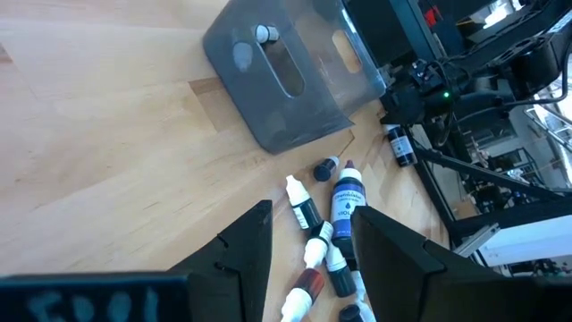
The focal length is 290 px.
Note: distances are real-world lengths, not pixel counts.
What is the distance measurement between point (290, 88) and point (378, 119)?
1.307 ft

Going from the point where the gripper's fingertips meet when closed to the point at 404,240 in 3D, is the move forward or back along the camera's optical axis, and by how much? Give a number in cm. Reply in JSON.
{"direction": "back", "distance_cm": 3.5}

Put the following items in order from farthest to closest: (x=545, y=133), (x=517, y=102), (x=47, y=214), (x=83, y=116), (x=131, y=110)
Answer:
(x=545, y=133)
(x=517, y=102)
(x=131, y=110)
(x=83, y=116)
(x=47, y=214)

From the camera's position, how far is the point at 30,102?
12.6cm

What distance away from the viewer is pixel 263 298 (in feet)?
0.285

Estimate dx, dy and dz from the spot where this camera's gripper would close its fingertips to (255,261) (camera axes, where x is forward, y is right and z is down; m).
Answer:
(-0.040, -0.018, 0.005)

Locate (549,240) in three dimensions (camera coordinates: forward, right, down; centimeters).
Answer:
(298.3, 271.7, 79.3)

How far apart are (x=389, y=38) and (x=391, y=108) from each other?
0.405m

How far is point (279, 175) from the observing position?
0.820 feet

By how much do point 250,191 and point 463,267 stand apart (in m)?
0.167

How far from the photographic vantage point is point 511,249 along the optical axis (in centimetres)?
317.0

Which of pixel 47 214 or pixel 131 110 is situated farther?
pixel 131 110

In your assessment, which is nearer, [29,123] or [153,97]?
[29,123]

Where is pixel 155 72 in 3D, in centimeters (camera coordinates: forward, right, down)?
(18.5, -8.6, -5.9)

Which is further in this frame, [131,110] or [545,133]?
[545,133]

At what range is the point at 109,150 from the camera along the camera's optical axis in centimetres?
14.5

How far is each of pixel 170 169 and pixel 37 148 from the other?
0.200 feet

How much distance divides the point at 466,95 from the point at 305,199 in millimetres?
373

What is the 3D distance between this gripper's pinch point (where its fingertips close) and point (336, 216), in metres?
0.167

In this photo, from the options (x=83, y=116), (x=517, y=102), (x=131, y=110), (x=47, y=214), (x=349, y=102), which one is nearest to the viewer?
(x=47, y=214)

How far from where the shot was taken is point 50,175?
0.400ft

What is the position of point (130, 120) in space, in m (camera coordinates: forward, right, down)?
(0.160, -0.088, -0.024)

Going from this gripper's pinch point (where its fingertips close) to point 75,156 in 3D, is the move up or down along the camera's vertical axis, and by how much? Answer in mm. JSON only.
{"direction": "up", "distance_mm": 22}

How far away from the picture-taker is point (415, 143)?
2.130 feet

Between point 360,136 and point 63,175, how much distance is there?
0.390 m

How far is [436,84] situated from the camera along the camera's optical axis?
502mm

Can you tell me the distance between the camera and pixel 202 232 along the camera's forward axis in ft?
0.560
